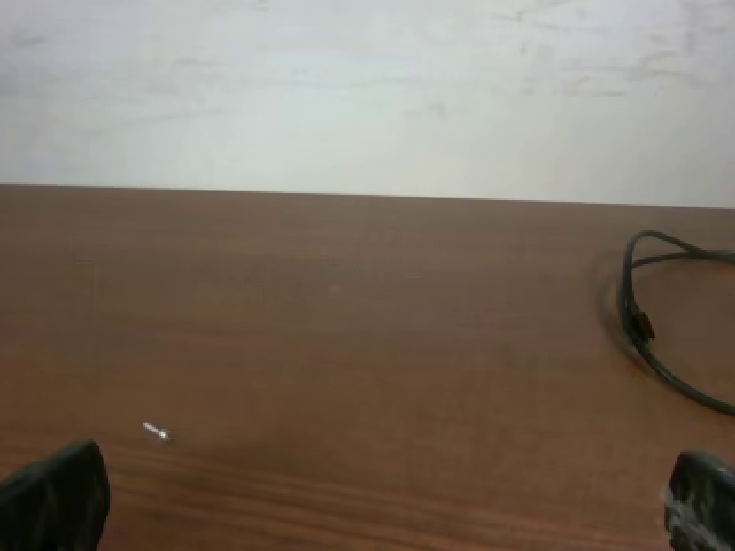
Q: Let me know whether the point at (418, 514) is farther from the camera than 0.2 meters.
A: yes
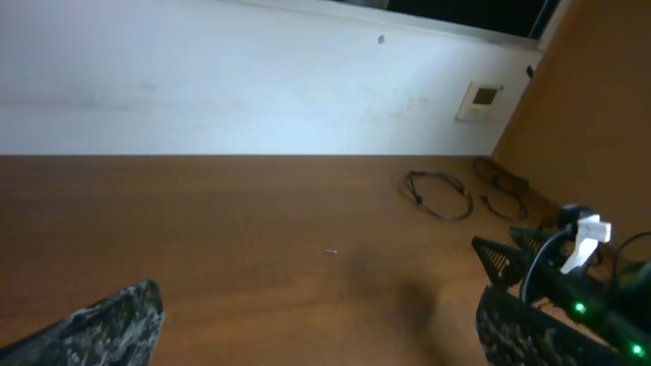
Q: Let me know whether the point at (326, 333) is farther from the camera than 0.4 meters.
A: yes
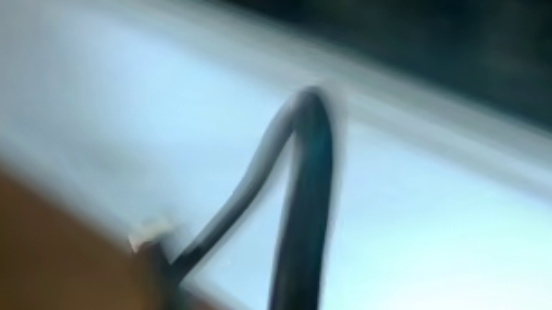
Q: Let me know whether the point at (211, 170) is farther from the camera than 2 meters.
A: no
